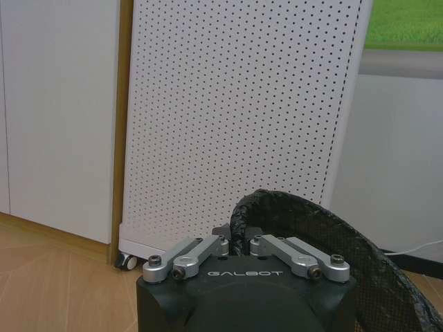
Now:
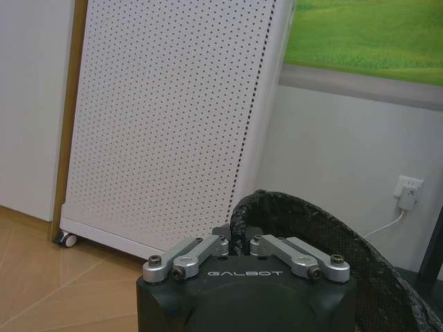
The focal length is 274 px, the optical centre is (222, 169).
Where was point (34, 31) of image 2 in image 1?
[78, 39]
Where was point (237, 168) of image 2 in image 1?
[324, 176]
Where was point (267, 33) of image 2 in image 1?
[357, 13]
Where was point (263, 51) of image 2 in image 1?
[352, 36]
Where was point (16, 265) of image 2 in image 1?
[83, 295]
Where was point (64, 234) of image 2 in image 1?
[125, 256]
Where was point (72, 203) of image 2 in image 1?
[130, 223]
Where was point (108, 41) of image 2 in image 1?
[161, 41]
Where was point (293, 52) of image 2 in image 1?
hidden
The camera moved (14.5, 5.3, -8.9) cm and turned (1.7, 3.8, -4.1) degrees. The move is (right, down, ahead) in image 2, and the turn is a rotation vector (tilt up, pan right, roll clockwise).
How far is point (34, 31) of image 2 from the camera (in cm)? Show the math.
Match in image 1: (78, 39)
Lens distortion: small
Without the rotation = (78, 39) rotated by (-1.7, -3.8, 4.1) degrees = (66, 33)
Parallax in x = 66 - 34 = 32 px
Pixels from centre = 66 - 222 = -156 px
Depth = (focal length * move right - pixels from centre * move ahead) / parallax = (274 * 14.5 - (-156) * (-8.9)) / 32 = (3973 - 1388.4) / 32 = 2584.6 / 32 = 80.8 cm
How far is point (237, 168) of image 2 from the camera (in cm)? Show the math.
Match in image 1: (324, 176)
Lens distortion: small
Without the rotation = (324, 176) rotated by (-1.7, -3.8, 4.1) degrees = (303, 190)
Parallax in x = 303 - 237 = 66 px
Pixels from centre = 303 - 222 = 81 px
Depth = (focal length * move right - pixels from centre * move ahead) / parallax = (274 * 14.5 - 81 * (-8.9)) / 66 = (3973 - (-720.9)) / 66 = 4693.9 / 66 = 71.1 cm
